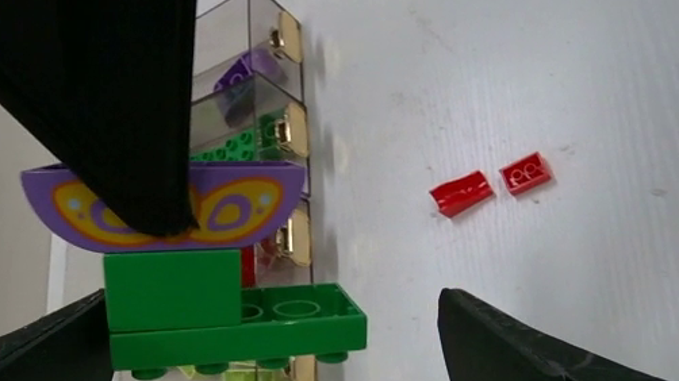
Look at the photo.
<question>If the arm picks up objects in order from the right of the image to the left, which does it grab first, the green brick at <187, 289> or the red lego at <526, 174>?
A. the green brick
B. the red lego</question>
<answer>B. the red lego</answer>
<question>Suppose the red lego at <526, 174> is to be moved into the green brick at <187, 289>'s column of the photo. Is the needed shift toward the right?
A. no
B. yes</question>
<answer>A. no</answer>
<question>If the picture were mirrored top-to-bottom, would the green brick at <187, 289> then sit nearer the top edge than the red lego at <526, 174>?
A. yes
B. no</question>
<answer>A. yes</answer>
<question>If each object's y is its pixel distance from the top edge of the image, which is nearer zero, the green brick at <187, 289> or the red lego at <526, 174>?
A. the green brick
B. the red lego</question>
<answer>B. the red lego</answer>
